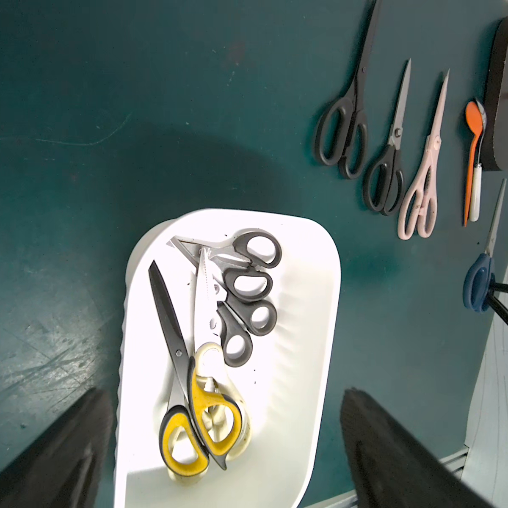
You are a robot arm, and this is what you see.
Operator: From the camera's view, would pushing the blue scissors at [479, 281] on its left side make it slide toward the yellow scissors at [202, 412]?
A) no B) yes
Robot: A)
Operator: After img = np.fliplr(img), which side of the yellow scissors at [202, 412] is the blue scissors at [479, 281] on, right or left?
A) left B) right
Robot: A)
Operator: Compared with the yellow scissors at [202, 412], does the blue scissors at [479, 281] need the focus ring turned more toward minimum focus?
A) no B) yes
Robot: A)
